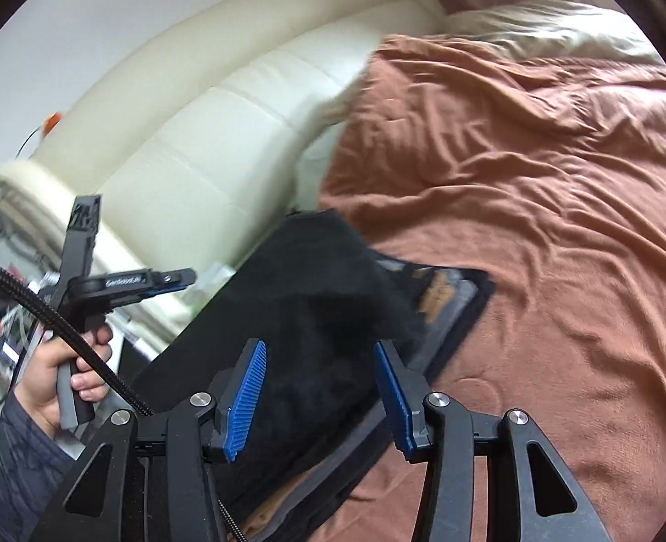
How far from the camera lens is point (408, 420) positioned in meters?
0.071

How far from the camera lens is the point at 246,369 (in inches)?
3.68

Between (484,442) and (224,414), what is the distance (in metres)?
0.074

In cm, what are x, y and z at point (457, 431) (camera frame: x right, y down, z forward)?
(3.3, 4.2, 6.2)

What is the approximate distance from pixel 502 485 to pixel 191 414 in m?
0.087

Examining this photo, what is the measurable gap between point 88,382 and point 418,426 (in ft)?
0.964

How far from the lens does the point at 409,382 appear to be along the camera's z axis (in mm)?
86

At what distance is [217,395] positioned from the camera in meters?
0.077

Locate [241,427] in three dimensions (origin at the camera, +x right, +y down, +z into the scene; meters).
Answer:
(-0.027, 0.047, 0.076)

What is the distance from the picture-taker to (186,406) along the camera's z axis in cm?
6.9

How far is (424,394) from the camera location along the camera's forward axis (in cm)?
8.1

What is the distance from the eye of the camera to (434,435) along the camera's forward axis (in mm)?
67

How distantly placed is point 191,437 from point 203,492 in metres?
0.018

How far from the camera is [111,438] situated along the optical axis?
0.051 m

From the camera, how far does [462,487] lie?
0.045 metres

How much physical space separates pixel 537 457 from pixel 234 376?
0.317ft

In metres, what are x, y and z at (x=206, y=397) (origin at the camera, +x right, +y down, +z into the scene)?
(-0.037, 0.037, 0.074)
